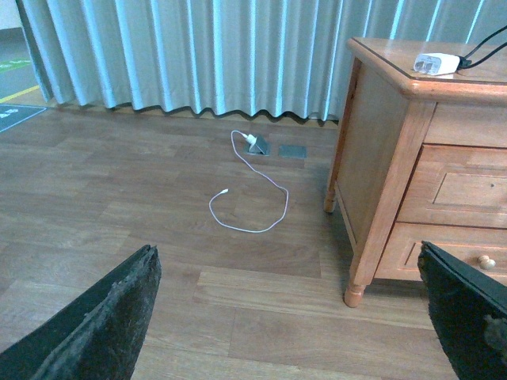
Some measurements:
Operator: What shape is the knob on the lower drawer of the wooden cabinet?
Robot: The knob is round.
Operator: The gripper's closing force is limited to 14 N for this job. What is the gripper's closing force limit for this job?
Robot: The closing force limit is 14 N.
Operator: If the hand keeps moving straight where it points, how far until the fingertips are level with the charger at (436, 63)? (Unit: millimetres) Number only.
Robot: 374
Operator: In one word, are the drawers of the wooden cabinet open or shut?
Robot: Shut
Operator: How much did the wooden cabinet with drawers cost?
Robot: Can't tell from the photo.
